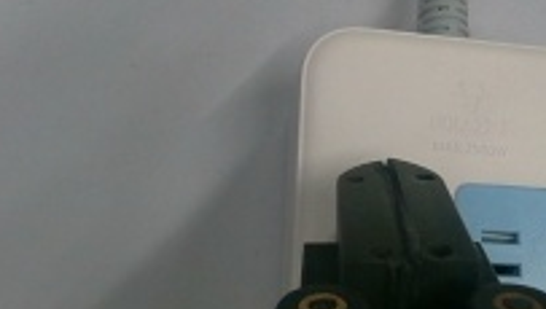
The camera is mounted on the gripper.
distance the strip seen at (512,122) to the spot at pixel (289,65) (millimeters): 58
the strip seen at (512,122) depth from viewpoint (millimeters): 121
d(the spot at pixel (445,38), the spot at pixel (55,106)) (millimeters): 92
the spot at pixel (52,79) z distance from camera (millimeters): 146
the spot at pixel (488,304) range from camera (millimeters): 69
